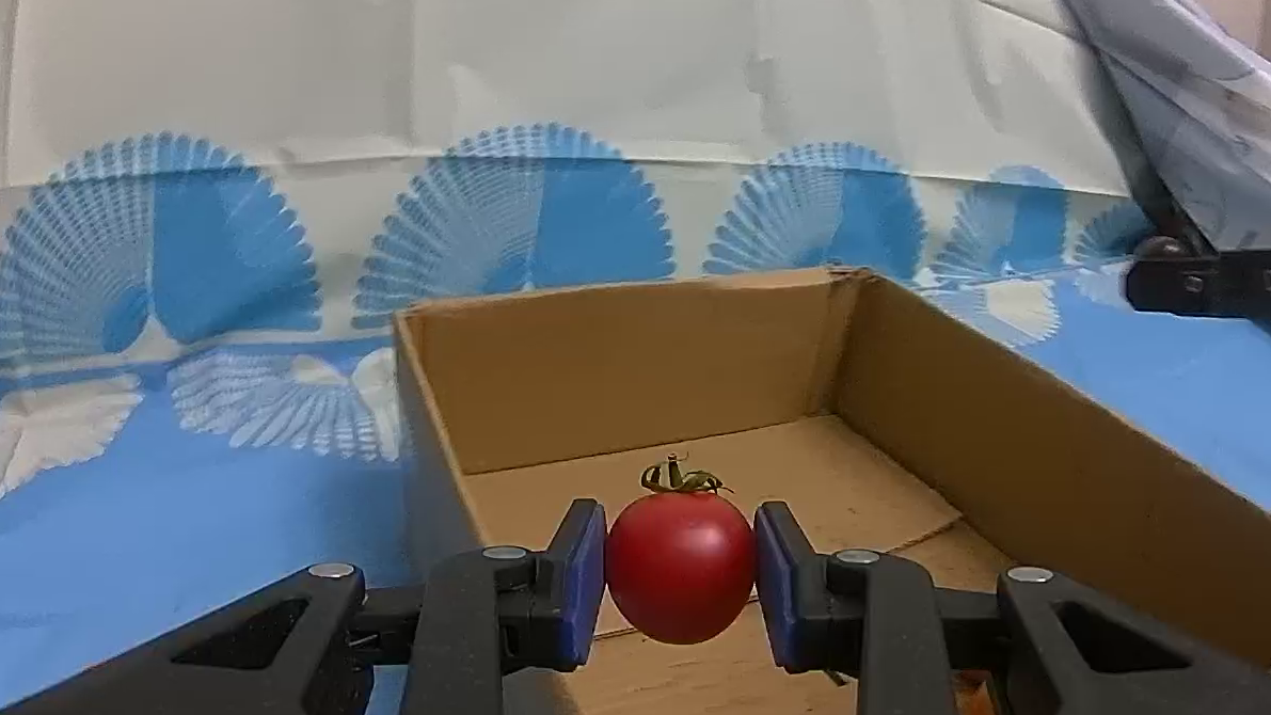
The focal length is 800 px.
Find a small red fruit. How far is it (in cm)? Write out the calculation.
Pixel: (680, 551)
Endpoints: (641, 630), (719, 496)
Span in the image = sqrt((719 - 641)^2 + (630 - 496)^2) = 155 px
Physical span: about 2.8 cm
Distance = focal length * physical span / span in the image = 800 * 2.8 / 155 = 14.5 cm
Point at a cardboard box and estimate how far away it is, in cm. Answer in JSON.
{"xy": [827, 392], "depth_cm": 50.8}
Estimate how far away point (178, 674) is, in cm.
6.2
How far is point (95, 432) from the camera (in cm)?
43.1
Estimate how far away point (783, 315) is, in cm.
46.4
